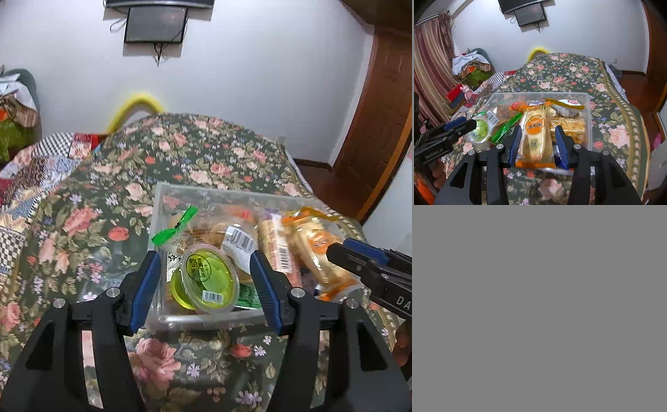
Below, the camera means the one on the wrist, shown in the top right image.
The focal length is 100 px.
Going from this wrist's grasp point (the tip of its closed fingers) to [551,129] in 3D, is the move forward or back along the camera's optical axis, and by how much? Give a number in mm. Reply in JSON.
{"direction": "forward", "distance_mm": 21}

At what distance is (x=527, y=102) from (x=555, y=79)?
292 mm

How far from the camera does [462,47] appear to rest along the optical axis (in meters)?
1.331

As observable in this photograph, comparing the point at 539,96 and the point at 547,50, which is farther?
the point at 547,50

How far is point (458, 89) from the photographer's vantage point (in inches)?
34.71

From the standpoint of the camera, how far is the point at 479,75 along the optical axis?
1.364m

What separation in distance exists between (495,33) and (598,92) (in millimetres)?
1666

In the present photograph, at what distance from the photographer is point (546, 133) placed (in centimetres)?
13.0

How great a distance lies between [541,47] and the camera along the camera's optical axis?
1289 mm

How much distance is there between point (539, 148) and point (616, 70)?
1520mm

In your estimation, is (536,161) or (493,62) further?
(493,62)

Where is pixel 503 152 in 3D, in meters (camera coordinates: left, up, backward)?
(0.030, -0.041, -0.072)

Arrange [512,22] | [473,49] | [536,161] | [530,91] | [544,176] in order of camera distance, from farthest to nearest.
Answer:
[473,49]
[512,22]
[530,91]
[544,176]
[536,161]

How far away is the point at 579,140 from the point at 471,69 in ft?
5.594

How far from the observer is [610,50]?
1036 millimetres

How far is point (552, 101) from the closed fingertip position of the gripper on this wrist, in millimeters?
62

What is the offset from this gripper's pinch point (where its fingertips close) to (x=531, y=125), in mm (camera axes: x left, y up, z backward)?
(9, 6, -12)

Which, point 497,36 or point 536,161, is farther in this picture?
point 497,36

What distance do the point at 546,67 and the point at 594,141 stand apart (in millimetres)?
496

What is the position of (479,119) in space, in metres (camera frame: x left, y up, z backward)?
(0.121, -0.032, -0.178)

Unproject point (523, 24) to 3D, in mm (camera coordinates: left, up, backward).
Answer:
(191, 1104, -990)

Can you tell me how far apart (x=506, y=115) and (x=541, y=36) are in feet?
4.618

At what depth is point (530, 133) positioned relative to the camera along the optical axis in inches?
5.24

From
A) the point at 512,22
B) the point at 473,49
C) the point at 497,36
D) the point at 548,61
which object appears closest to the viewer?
the point at 548,61

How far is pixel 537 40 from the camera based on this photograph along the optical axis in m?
1.220

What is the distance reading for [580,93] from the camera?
0.193 meters

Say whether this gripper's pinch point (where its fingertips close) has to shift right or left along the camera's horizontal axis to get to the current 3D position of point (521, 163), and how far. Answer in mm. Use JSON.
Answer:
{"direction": "left", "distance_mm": 22}
